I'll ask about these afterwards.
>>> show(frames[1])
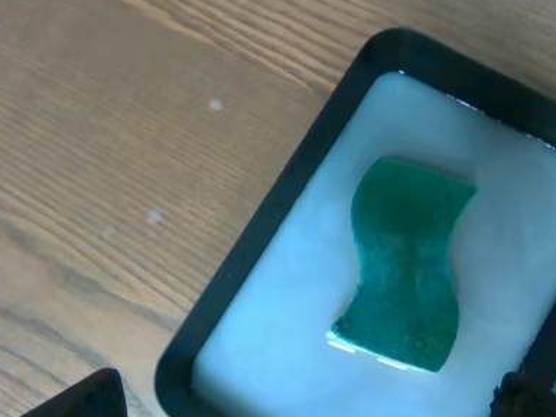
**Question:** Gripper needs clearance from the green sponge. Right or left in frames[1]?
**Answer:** left

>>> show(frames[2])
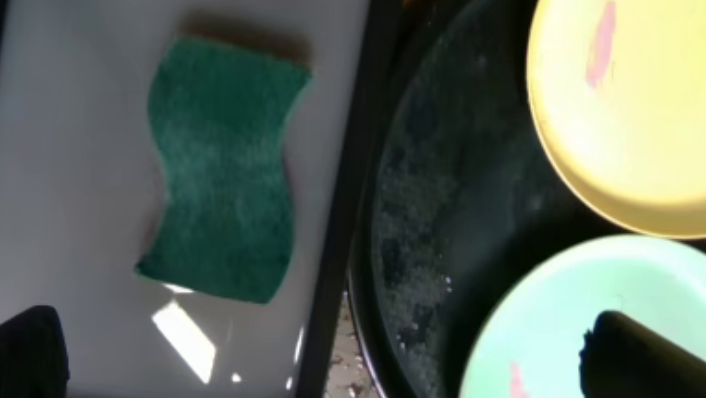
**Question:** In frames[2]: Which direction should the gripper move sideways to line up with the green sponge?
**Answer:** left

